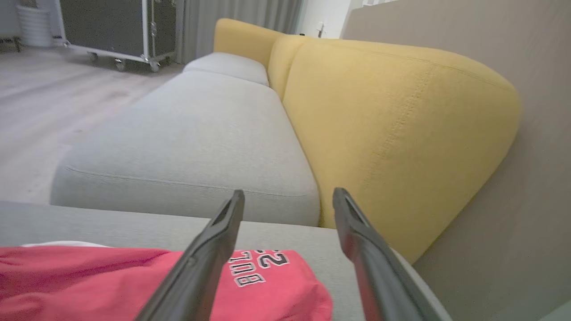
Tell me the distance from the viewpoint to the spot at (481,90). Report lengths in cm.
Roughly 36.9 centimeters from the viewpoint.

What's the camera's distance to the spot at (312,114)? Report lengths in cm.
I'd say 75.7 centimeters.

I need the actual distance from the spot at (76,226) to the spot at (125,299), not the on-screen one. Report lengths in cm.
I'd say 15.8 centimeters.

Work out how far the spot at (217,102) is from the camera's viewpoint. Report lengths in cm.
It's about 76.8 centimeters away.

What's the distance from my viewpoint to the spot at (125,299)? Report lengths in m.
The spot at (125,299) sits about 0.166 meters away.

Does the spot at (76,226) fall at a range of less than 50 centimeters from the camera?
Yes

